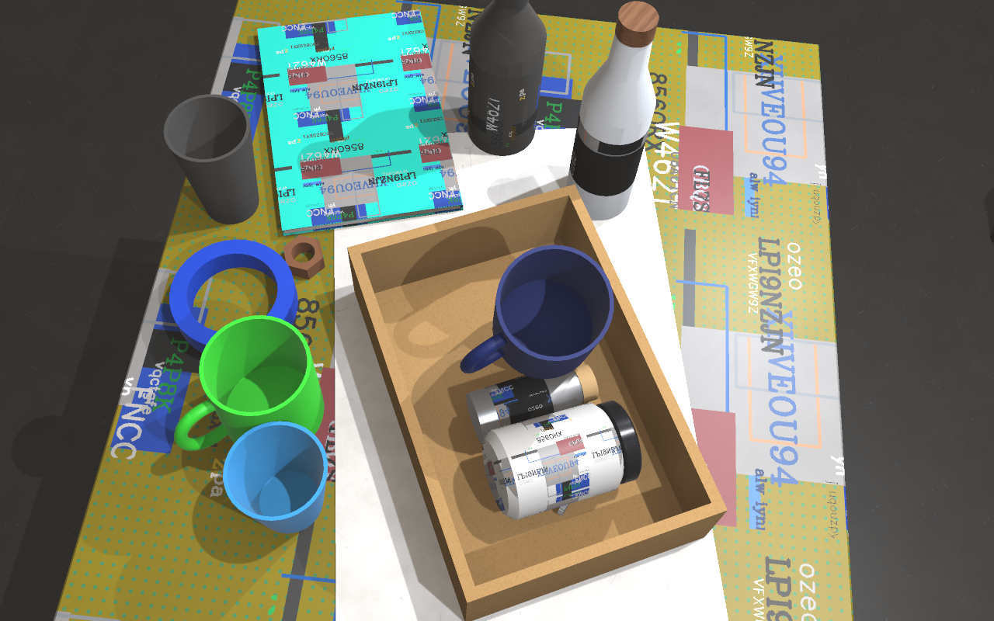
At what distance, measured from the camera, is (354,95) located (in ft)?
3.213

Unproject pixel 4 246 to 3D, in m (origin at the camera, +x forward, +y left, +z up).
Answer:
(1.624, 0.788, 0.102)

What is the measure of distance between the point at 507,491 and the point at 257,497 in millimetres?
203

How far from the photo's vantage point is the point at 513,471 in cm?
73.5

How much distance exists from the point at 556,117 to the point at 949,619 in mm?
945

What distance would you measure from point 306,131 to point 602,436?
0.420 m

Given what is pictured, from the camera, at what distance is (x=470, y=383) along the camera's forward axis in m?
0.852

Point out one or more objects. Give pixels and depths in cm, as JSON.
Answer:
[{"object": "cup", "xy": [213, 138], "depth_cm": 88.8}, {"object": "book", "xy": [356, 123], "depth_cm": 96.4}]

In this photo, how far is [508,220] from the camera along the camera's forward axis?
0.859 m

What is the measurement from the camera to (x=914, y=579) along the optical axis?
144.0 centimetres

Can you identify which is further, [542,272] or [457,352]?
[457,352]

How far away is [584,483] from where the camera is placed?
2.469 feet

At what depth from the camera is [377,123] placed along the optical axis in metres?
0.965

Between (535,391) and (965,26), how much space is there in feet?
5.077

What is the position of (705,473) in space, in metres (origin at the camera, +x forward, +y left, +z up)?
(0.749, -0.154, -0.120)

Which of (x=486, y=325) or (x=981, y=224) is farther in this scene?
(x=981, y=224)

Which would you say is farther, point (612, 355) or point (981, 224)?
point (981, 224)

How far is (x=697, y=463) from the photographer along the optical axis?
0.752 meters
